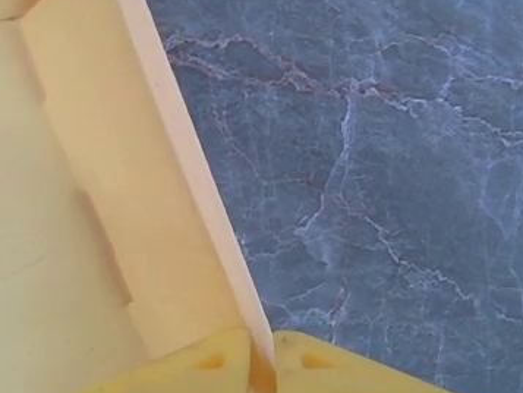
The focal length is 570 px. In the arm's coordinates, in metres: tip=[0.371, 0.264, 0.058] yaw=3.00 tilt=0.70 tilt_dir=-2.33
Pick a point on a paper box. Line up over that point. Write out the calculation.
Paper box: pixel (12, 236)
Where the gripper would land: (187, 314)
Offset right in the picture ~ -0.038 m
Offset up in the picture ~ 0.018 m
Picture right, in the arm's axes = (cos(yaw), sin(yaw)) = (cos(3.00), sin(3.00)) = (-0.990, 0.141)
Picture up, in the arm's axes = (-sin(yaw), cos(yaw)) = (-0.141, -0.990)
Move = offset right * picture right + offset up * picture up = -0.038 * (-0.990, 0.141) + 0.018 * (-0.141, -0.990) = (0.035, -0.023) m
Target = tip + move = (0.371, 0.264) + (0.035, -0.023) = (0.406, 0.241) m
Length of the move = sqrt(0.035**2 + (-0.023)**2) = 0.042 m
Already lined up (within 0.02 m)? 0.042 >= 0.02, so no
